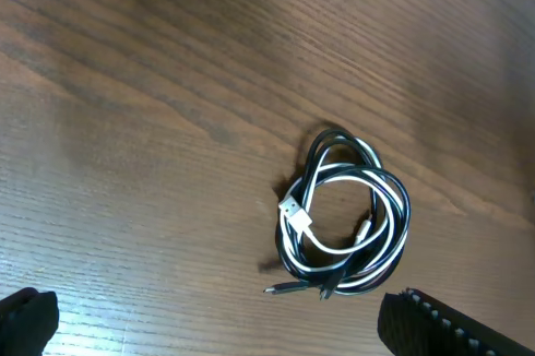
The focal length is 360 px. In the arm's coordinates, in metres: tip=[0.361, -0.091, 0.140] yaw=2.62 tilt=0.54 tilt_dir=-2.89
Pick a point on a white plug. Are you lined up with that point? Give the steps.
White plug: at (294, 215)
Where the gripper would land: (129, 216)
Gap right in the image ≈ 0.111 m
Gap up in the image ≈ -0.001 m
Image right, in the arm's axes = (cos(yaw), sin(yaw)) = (cos(2.62), sin(2.62)) = (-0.867, 0.498)
Image up, in the arm's axes = (-sin(yaw), cos(yaw)) = (-0.498, -0.867)
Move = gap right × image right + gap up × image up = 0.111 × (-0.867, 0.498) + (-0.001) × (-0.498, -0.867) = (-0.096, 0.056) m
Goal = tip + move = (0.361, -0.091) + (-0.096, 0.056) = (0.265, -0.035) m
Length of the move = √((-0.096)² + 0.056²) = 0.111 m
Lined up (within 0.02 m)? 0.111 ≥ 0.02, so no
